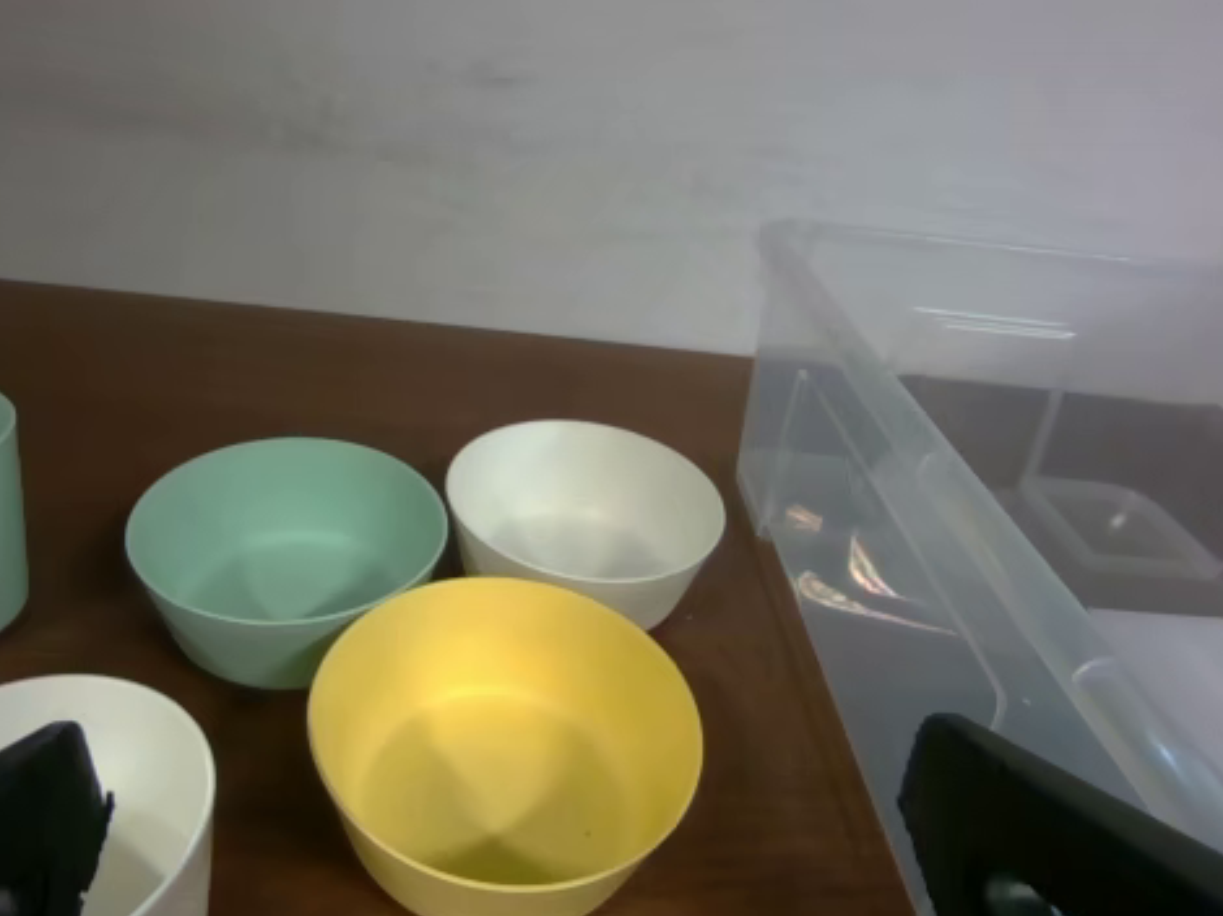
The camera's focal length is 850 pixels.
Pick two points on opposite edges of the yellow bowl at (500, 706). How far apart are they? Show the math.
Real size ≈ 11.4 cm
Edges: (370, 871), (623, 617)
Size in the image = √((623 - 370)² + (871 - 617)²) = 359 px
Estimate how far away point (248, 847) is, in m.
0.261
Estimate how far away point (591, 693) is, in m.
0.298
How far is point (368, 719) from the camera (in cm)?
28.1
